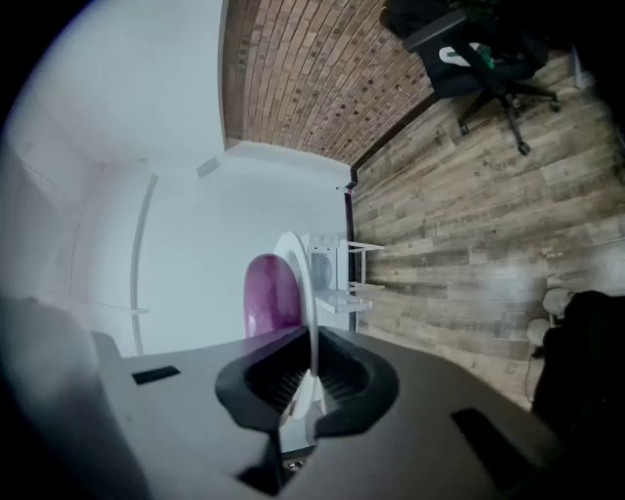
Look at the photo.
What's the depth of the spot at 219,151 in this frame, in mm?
Estimated at 1028 mm.
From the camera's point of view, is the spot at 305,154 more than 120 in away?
no
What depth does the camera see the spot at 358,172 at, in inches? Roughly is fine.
I'd estimate 61 in.
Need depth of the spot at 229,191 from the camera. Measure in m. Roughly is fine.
The depth is 1.17 m.
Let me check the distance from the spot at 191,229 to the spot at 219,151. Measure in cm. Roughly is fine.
They're about 72 cm apart.
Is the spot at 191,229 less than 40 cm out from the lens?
no
